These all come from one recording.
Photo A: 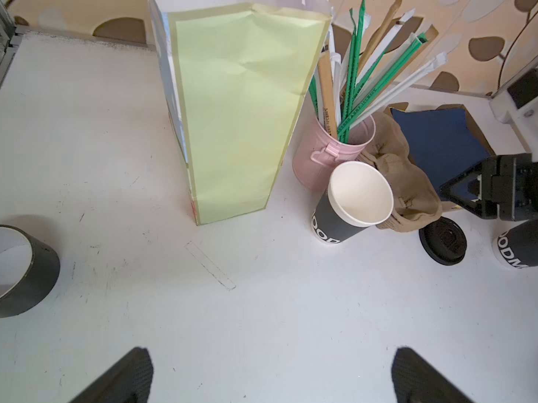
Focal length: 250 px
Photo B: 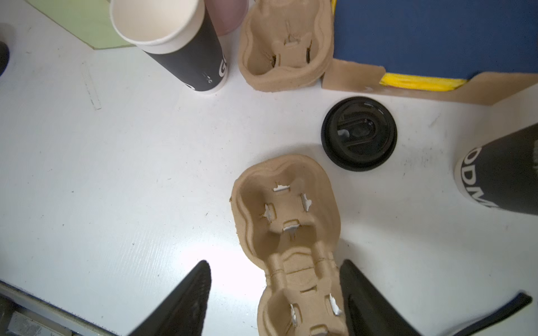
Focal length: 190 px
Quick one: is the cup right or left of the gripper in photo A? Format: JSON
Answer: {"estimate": "right"}
